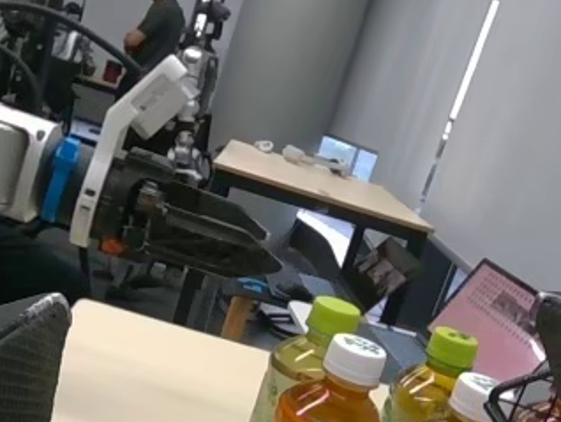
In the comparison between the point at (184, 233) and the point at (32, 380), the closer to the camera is the point at (32, 380).
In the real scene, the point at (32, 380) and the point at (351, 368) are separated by 28.0 cm, point to point.
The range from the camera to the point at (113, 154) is 37.2 cm.
